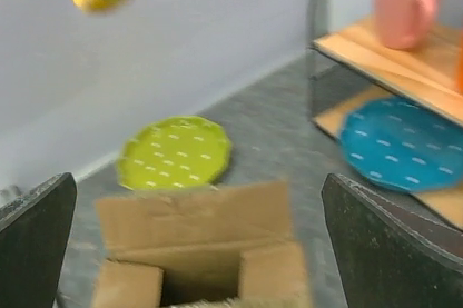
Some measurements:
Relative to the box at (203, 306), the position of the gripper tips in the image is higher.
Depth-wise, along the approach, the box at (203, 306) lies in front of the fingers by 2.4 centimetres.
